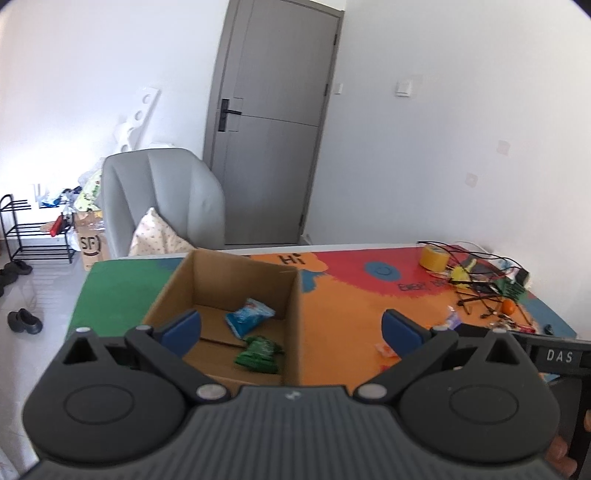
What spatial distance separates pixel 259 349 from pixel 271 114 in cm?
186.8

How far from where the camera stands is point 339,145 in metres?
1.820

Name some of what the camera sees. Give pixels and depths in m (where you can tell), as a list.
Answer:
- small orange packet (384, 349)
- grey chair (163, 199): 0.864 m
- blue snack packet (249, 316): 0.369 m
- open cardboard box (296, 295)
- green snack packet (259, 355): 0.311 m
- yellow tape roll (434, 257): 0.673 m

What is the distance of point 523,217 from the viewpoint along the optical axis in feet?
2.349

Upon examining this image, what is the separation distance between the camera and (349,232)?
1.752 metres

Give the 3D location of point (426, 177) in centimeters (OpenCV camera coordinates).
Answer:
(62.6, -32.0, 114.8)

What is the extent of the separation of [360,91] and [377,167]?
0.564 m

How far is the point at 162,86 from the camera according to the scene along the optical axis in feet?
4.727

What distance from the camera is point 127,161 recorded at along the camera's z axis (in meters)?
0.730

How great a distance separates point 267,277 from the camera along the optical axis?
1.262ft

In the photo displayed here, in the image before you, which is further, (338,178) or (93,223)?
(338,178)

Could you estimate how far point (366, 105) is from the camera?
1.512 meters

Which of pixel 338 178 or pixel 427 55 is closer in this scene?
pixel 427 55

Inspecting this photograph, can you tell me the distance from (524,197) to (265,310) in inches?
37.72

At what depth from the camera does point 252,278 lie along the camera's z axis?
38.6 cm

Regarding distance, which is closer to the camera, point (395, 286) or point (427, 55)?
point (395, 286)

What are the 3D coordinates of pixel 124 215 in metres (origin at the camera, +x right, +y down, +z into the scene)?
(-0.497, -0.091, 0.701)

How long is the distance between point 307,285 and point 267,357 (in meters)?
0.237
